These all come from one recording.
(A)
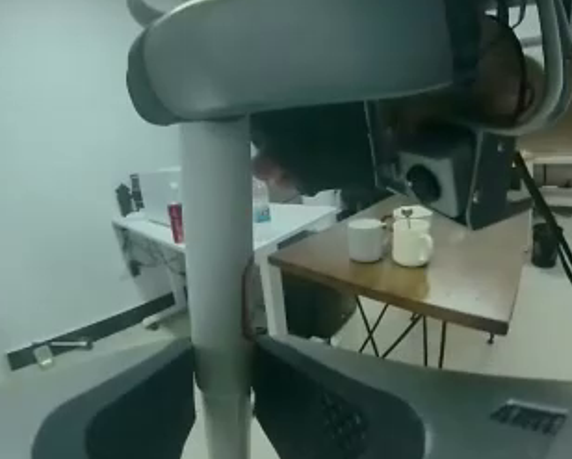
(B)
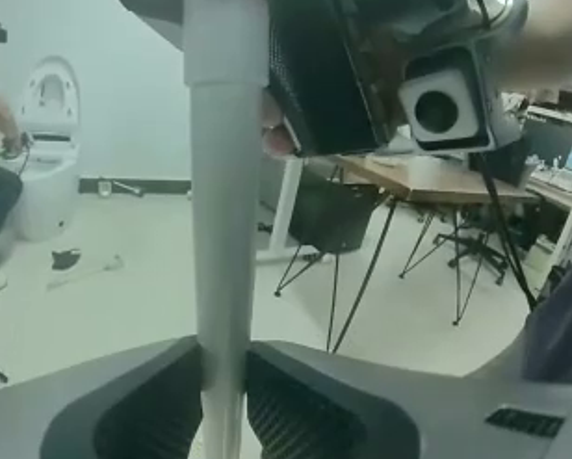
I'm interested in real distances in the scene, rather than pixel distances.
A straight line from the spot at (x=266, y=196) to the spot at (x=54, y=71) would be 1784 mm long.
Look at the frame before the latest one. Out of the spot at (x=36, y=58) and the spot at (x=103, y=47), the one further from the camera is the spot at (x=103, y=47).
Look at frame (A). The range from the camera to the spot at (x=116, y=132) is 1416 mm.
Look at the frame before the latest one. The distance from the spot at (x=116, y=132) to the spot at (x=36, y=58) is 659 mm.
